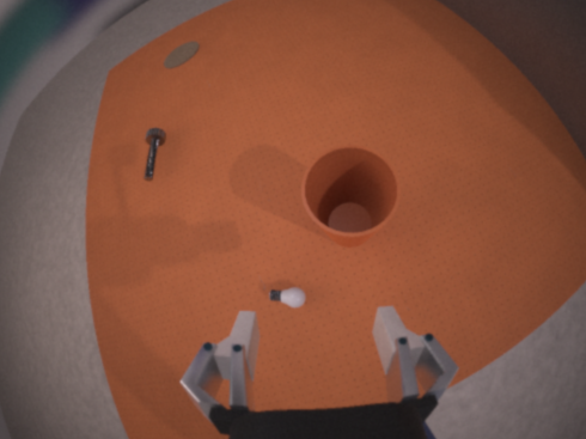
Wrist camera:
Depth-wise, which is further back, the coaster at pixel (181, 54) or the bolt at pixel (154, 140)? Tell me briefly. Probably the coaster.
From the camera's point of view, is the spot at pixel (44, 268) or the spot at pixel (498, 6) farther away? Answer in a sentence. The spot at pixel (44, 268) is the more distant one.
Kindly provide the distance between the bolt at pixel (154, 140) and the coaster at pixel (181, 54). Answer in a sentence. The distance is about 29.5 centimetres.
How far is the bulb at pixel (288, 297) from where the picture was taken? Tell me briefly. About 28.2 centimetres from the camera.
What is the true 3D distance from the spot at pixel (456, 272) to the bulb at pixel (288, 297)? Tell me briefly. Around 20.6 centimetres.
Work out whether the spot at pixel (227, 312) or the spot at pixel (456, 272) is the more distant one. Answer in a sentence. The spot at pixel (227, 312) is the more distant one.
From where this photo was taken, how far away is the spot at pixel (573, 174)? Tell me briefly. Close to 25.4 centimetres.
